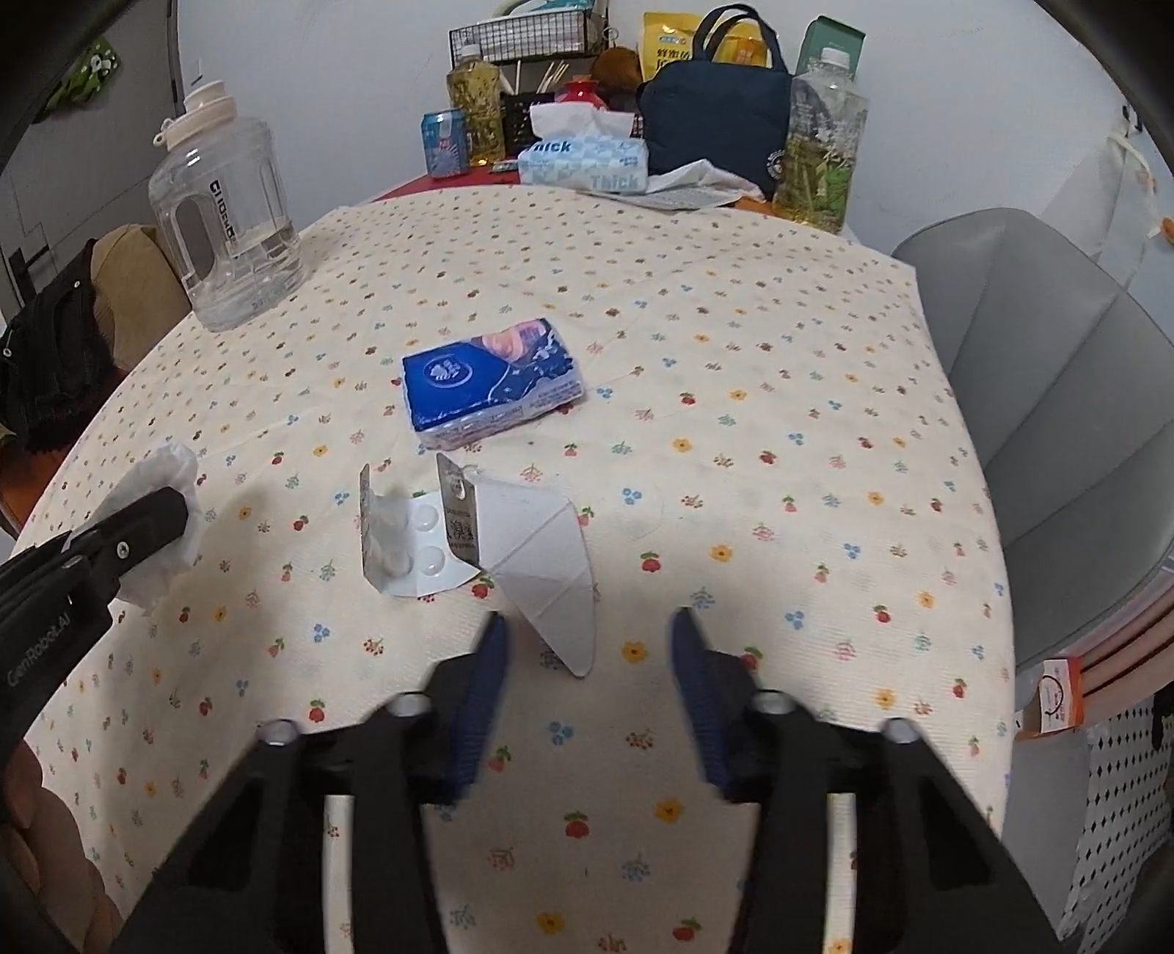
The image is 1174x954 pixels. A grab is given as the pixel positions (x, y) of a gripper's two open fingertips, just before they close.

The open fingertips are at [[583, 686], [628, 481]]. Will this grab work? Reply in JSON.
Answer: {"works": false, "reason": "slips"}

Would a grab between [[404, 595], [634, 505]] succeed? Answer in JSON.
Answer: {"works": true}

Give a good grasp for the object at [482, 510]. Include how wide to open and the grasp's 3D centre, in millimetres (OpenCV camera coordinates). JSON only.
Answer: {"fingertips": [[447, 602], [577, 482]], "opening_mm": 63, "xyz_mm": [-24, 12, 150]}

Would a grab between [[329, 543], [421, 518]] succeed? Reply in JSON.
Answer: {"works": true}

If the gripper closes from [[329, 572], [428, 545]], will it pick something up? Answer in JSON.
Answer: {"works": true}

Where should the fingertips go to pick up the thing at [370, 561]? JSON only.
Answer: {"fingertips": [[342, 536], [406, 516]]}

